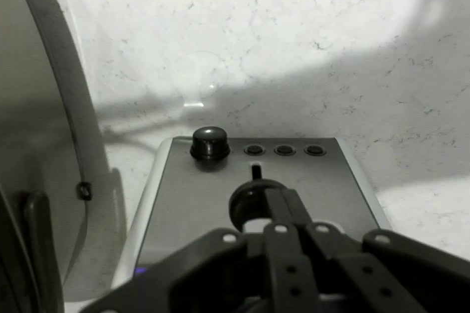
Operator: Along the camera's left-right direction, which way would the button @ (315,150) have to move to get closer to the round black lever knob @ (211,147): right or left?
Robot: left
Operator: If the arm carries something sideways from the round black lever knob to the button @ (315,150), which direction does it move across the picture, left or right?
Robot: right
